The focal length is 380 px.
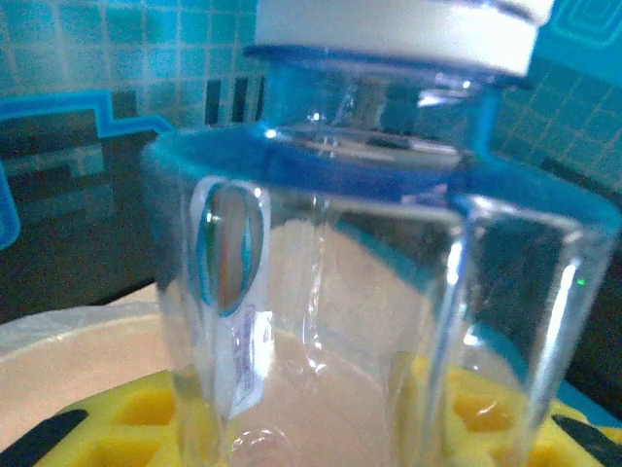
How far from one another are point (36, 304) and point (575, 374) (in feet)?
2.590

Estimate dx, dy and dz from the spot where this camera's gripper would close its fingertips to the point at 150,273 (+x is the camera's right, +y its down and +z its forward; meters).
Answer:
(-0.240, 0.026, 0.466)

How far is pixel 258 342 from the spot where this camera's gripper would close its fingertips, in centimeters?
1.7

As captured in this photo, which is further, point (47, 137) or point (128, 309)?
point (47, 137)

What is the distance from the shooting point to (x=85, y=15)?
1.052 feet

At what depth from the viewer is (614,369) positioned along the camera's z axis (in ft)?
1.868

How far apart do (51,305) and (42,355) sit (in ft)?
1.132

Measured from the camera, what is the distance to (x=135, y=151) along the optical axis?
1.409ft

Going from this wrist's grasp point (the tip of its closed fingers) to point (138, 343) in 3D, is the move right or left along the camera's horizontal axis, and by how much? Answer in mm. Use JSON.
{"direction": "left", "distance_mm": 98}

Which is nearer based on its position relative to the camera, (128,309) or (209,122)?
(128,309)

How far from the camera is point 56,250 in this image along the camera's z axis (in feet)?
1.397

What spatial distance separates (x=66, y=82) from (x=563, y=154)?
602 millimetres

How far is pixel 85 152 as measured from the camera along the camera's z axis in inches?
15.23

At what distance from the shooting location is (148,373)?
0.755 feet

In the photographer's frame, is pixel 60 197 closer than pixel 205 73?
Yes

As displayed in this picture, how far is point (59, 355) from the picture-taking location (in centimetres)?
18.3

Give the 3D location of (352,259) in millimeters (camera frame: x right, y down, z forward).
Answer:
(9, 6, 85)

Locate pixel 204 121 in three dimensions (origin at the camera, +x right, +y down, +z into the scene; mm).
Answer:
(-134, -141, 477)

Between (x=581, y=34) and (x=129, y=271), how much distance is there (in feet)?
2.164

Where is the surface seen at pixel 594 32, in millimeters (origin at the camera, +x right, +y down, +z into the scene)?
(338, -239, 447)

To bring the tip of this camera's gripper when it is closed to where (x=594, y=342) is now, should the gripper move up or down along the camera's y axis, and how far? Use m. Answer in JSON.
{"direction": "down", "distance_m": 0.135}

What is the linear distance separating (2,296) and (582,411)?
0.812m

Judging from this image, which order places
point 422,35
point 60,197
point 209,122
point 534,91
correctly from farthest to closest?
point 534,91
point 209,122
point 60,197
point 422,35

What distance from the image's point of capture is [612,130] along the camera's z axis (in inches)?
18.82

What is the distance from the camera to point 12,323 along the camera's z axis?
16.7 centimetres

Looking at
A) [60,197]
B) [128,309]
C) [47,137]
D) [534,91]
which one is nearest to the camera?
[128,309]

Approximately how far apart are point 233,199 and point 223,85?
1.391ft
